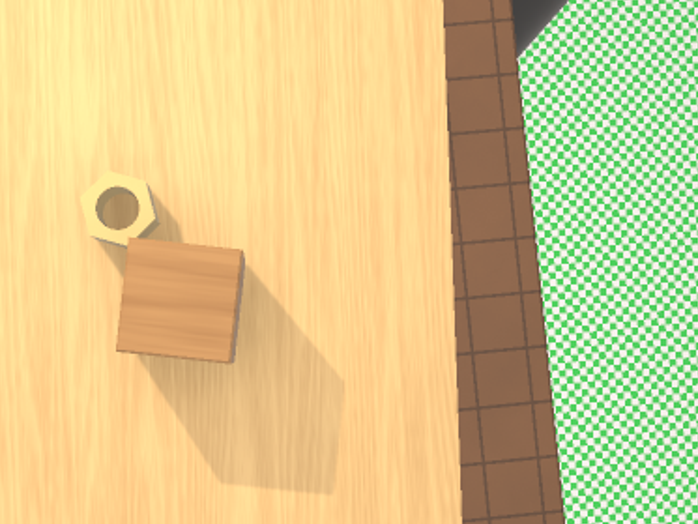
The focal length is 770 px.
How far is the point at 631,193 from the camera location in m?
1.084

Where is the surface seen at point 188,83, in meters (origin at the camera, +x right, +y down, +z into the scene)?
(-0.081, -0.089, 0.391)

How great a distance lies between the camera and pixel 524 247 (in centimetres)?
40.1

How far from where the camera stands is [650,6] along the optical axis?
1.115 meters

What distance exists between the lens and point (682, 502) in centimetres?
104.6

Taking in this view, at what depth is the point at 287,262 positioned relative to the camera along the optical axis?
0.386 metres

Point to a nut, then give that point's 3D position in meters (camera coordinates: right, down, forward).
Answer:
[107, 191], at (-0.116, -0.034, 0.368)

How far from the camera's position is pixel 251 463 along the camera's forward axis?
0.373 meters

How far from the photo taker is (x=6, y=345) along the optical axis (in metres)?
0.366

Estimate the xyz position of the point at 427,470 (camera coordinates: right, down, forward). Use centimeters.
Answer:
(3.9, 10.4, 38.3)

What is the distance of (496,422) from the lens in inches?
15.35

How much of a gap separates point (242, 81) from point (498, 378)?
197 millimetres

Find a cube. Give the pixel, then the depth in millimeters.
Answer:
(180,300), 329 millimeters
